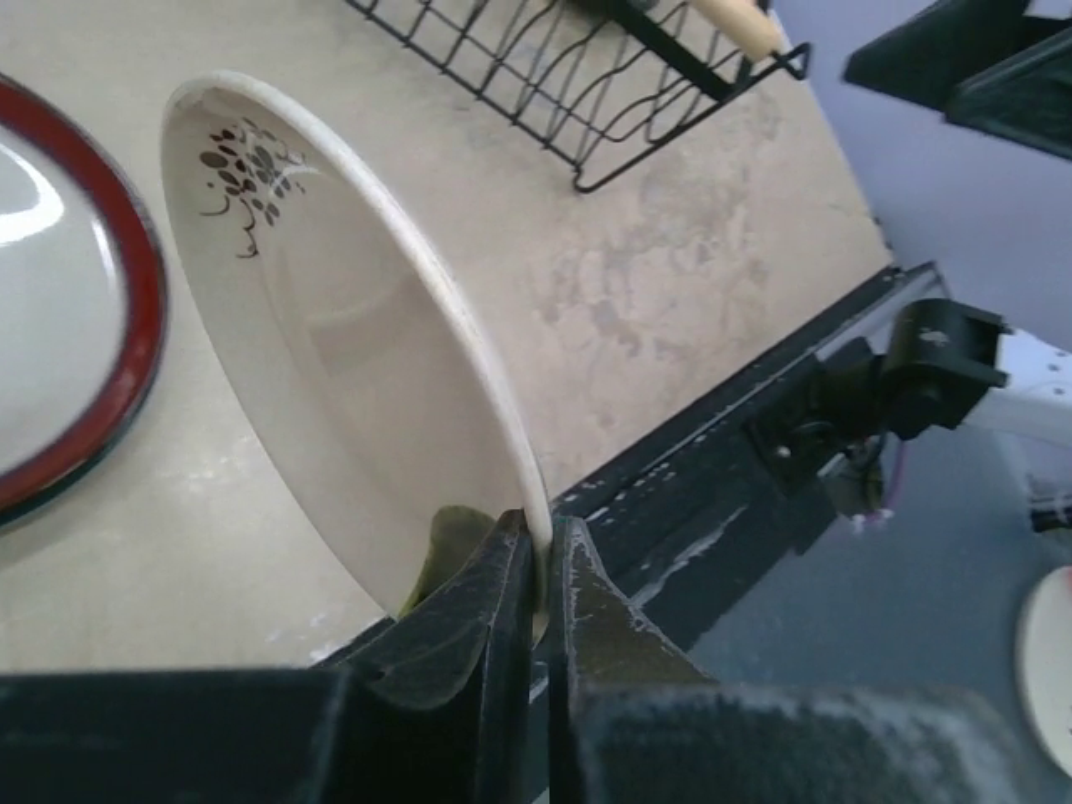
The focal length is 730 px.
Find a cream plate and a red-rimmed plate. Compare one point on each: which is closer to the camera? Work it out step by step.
Cream plate: at (357, 359), depth ≈ 16.3 cm
Red-rimmed plate: at (12, 263), depth ≈ 29.8 cm
Compare the depths: 16.3 < 29.8
Closer: cream plate
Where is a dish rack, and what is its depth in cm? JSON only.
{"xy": [565, 91], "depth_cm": 53.2}
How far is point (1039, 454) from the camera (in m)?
0.793
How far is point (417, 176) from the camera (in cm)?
45.2
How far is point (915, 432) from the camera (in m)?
0.531
